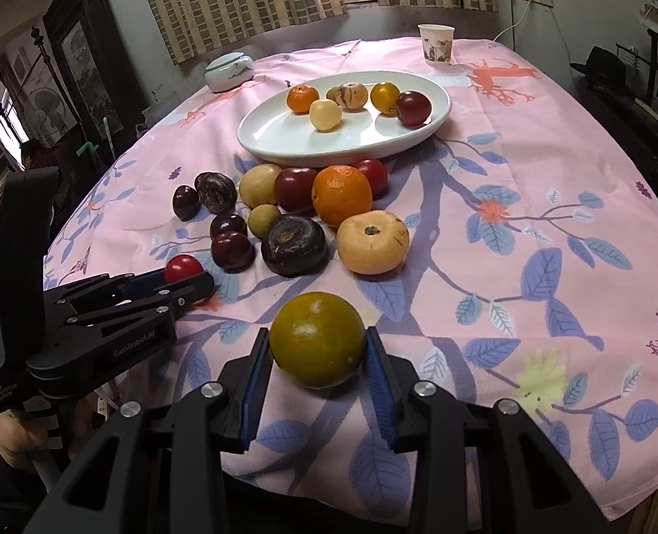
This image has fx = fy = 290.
For this image, determine the depth of pixel <318, 334>. Reply in plain English.

Relative to the camera, pixel <318, 334> sits at a depth of 10.0 centimetres.

which one is more distant pixel <425, 200> or pixel <214, 29>
Reply in plain English.

Of the pair pixel <425, 200> and pixel <214, 29>, the one farther out is pixel <214, 29>.

Please compute the straight-line distance between pixel <217, 158> and pixel <214, 29>. Reply in plain English.

The vector from pixel <217, 158> to pixel <214, 29> has a length of 120.9 centimetres.

Which is the more faraway one, pixel <183, 233> or pixel <217, 158>? Reply in plain English.

Given pixel <183, 233> and pixel <217, 158>, the farther one from the lens is pixel <217, 158>.

what depth is pixel <248, 153> at
Reply in plain English.

The distance from the camera to pixel <248, 153> comes out to 32.2 centimetres.

If I'm looking through this camera, how far away is pixel <231, 62>? Reply in plain English.

Looking through the camera, pixel <231, 62> is about 55.8 centimetres away.

Pixel <425, 200> is how far from pixel <248, 153>? Reply in plain English.

The straight-line distance between pixel <248, 153> and pixel <425, 200> is 22.3 centimetres.

How far are pixel <231, 62> and pixel <183, 233> from each other? Reply in plain English.

Measured point to point, pixel <231, 62> and pixel <183, 233> are 57.9 centimetres apart.

